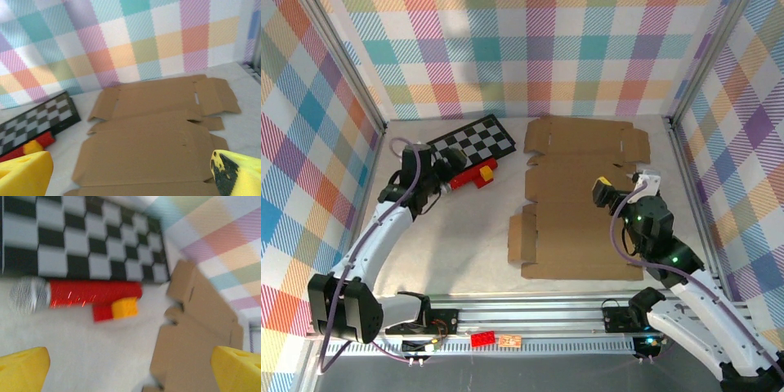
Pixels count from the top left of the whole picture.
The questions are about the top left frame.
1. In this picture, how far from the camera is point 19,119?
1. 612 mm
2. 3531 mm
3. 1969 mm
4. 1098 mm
1. 612 mm
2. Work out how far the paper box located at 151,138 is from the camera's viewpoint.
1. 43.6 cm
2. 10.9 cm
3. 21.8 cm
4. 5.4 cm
1. 43.6 cm
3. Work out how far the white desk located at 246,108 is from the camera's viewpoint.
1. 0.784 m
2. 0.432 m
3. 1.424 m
2. 0.432 m
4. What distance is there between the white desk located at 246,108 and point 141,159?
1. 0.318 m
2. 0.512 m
1. 0.318 m
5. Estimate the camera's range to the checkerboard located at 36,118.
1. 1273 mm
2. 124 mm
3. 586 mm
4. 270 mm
3. 586 mm
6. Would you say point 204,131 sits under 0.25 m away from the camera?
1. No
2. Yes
1. No
